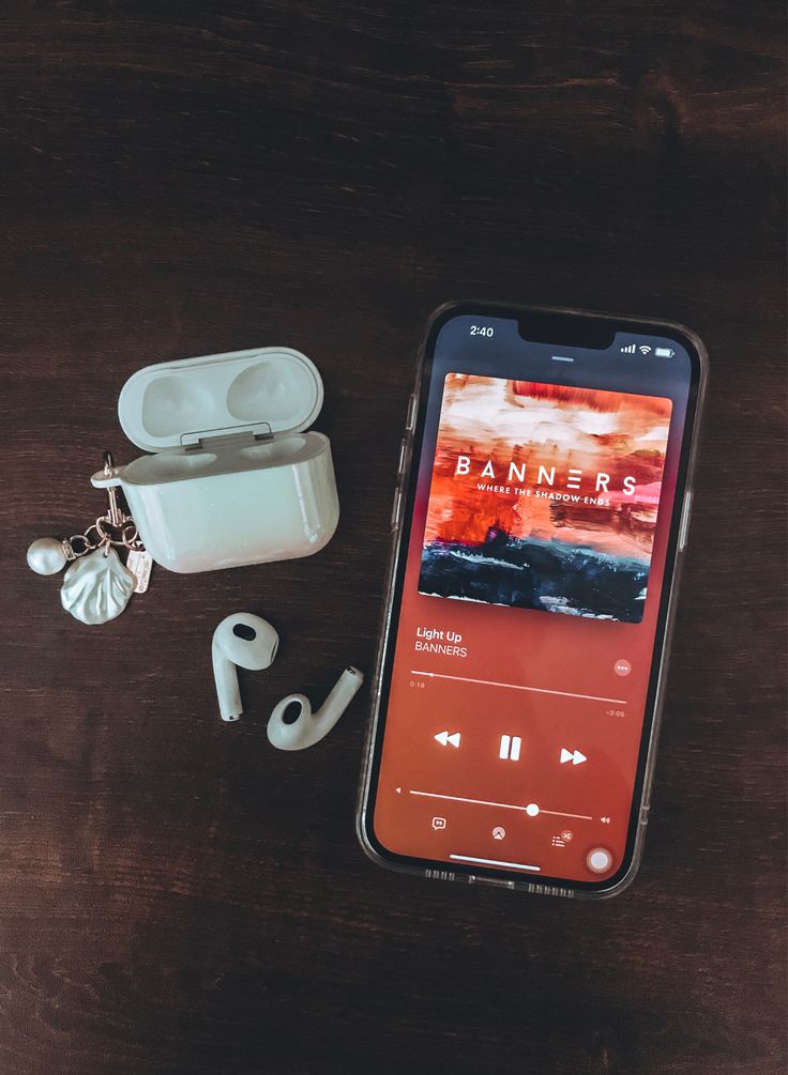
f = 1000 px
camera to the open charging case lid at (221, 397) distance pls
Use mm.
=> 278 millimetres
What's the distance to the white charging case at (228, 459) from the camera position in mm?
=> 272 millimetres
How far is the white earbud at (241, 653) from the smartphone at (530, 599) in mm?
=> 81 millimetres
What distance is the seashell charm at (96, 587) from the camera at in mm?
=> 285 millimetres
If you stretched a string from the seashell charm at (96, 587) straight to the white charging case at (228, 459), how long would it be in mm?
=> 55 millimetres
